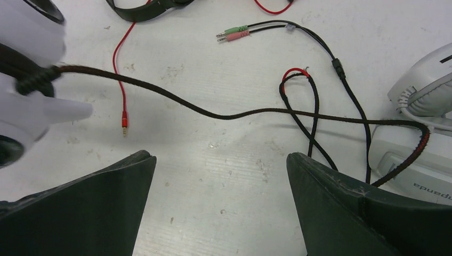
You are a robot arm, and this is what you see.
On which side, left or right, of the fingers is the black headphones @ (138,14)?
Left.
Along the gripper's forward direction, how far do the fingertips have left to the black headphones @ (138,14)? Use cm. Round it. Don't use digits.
Twenty-eight centimetres.
